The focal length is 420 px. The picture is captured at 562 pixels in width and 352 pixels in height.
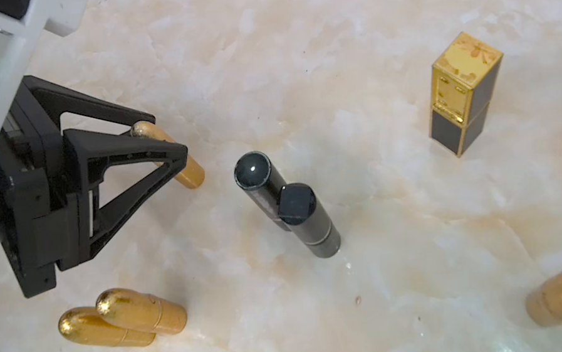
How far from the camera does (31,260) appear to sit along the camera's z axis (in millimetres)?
183

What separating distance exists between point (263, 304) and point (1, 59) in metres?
0.18

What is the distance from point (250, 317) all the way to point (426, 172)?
13.8 centimetres

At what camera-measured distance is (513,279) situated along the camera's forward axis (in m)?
0.23

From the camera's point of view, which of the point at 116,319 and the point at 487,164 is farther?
the point at 487,164

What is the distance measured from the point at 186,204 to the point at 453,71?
19.5 cm

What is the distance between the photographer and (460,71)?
201 millimetres

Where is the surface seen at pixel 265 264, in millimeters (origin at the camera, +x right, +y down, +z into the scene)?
(-11, 53, 272)

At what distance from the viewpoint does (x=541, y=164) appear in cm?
24.6

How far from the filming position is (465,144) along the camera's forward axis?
0.25 m

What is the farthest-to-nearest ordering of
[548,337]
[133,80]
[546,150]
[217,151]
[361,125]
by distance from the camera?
[133,80] > [217,151] > [361,125] > [546,150] > [548,337]

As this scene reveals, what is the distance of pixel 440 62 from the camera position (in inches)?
8.09

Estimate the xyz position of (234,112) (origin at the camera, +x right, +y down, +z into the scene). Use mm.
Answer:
(-36, -46, 322)

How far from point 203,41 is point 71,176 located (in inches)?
7.85

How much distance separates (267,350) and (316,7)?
0.24 meters

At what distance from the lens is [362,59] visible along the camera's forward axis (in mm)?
305

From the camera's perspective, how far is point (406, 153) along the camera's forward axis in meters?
0.27

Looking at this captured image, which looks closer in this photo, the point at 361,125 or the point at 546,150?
the point at 546,150

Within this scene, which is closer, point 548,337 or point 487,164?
point 548,337

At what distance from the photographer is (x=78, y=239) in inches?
7.81

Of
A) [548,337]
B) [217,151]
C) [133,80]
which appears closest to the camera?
[548,337]

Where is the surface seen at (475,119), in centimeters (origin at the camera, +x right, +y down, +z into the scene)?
(10.6, -2.9, 23.1)

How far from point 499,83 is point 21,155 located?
27.1 centimetres
